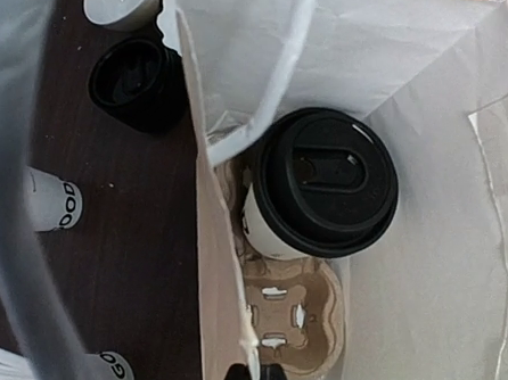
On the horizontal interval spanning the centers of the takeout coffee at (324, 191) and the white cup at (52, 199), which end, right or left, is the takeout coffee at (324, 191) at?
Right

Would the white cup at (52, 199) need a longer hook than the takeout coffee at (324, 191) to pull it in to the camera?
Yes

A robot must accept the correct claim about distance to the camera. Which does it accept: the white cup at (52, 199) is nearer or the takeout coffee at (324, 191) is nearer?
The takeout coffee is nearer

